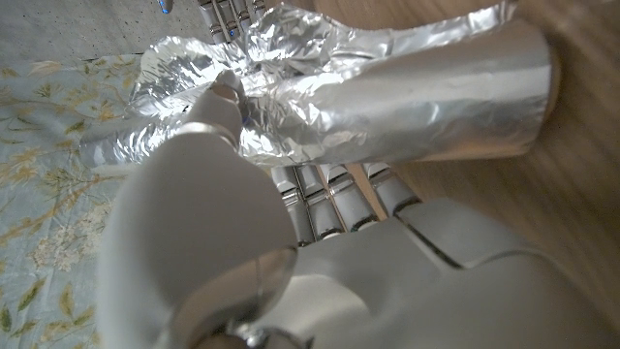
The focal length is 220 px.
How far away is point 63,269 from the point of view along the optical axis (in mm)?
388

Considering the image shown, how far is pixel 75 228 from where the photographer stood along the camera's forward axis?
42.4cm

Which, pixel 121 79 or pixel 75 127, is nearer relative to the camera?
pixel 75 127

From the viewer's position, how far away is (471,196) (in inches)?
5.39

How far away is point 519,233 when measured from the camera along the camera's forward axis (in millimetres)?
114

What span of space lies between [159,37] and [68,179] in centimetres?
58.3

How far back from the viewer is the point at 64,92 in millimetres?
622

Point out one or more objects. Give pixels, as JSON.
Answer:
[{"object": "foil", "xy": [388, 97]}]

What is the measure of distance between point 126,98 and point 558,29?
845 millimetres

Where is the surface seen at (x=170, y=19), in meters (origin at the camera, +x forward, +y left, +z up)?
(0.770, 0.485, 0.526)

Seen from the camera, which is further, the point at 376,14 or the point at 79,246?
the point at 79,246

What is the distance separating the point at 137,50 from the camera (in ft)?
2.662

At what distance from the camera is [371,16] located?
0.207m

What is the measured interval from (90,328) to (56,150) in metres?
0.406

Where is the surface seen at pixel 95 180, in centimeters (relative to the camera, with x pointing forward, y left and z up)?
(48.1, 46.9, -0.1)

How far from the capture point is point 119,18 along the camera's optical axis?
28.80 inches

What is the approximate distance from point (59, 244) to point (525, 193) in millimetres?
659

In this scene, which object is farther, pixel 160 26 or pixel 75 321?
pixel 160 26
